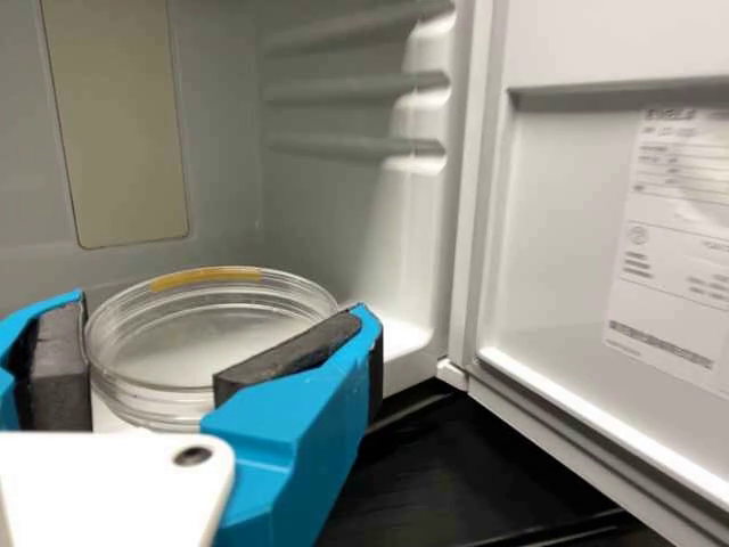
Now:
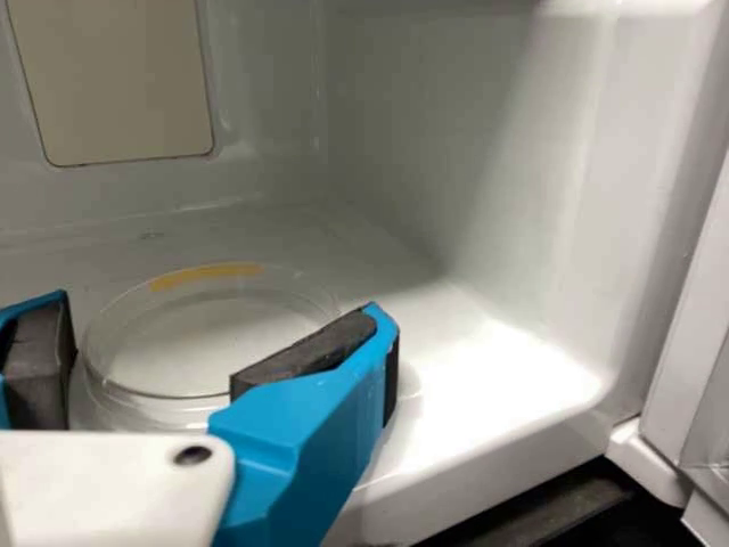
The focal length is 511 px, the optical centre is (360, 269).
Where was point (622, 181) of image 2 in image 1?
[420, 234]
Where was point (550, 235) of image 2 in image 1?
[395, 262]
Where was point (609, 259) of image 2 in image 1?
[421, 270]
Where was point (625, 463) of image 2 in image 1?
[444, 377]
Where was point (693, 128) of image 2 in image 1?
[441, 210]
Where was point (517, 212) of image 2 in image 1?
[379, 252]
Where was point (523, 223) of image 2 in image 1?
[382, 258]
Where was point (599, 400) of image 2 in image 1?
[426, 344]
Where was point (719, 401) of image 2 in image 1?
[470, 329]
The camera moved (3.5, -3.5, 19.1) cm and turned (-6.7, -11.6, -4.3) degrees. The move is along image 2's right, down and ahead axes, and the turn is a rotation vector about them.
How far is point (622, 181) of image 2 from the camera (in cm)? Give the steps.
Same point in image 1: (420, 234)
Lens distortion: small
With the camera's turn undone = (420, 234) rotated by (6.7, 11.6, 4.3) degrees = (536, 179)
Parallax in x = 536 − 622 = -86 px
Pixels from centre = 536 − 360 = 176 px
Depth = (focal length × move right − pixels from centre × move ahead) / parallax = (511 × 3.5 − 176 × 19.1) / (-86) = (1788.5 − 3361.6) / (-86) = -1573.1 / (-86) = 18.3 cm
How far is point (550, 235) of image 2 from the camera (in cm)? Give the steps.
Same point in image 1: (395, 262)
Lens distortion: small
With the camera's turn undone = (395, 262) rotated by (6.7, 11.6, 4.3) degrees = (505, 207)
Parallax in x = 505 − 550 = -45 px
Pixels from centre = 505 − 360 = 145 px
Depth = (focal length × move right − pixels from centre × move ahead) / parallax = (511 × 3.5 − 145 × 19.1) / (-45) = (1788.5 − 2769.5) / (-45) = -981 / (-45) = 21.8 cm
